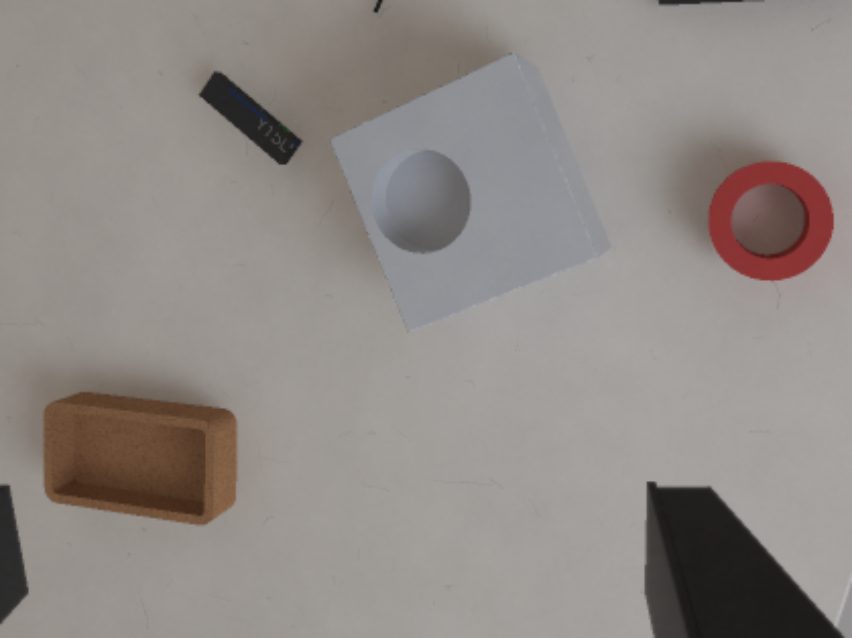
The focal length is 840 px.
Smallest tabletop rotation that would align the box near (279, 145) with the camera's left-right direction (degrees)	38
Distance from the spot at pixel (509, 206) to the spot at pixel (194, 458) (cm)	23
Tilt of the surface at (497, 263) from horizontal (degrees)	0
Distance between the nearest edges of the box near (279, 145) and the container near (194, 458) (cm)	13
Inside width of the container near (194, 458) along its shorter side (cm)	5
